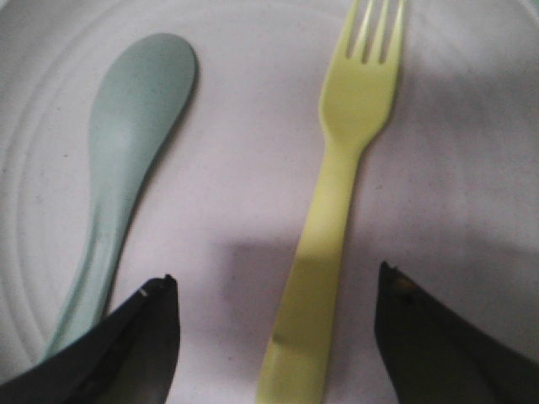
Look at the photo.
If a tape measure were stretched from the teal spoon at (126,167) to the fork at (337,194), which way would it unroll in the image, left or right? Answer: right
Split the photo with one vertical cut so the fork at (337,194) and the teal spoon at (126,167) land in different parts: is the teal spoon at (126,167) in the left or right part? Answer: left
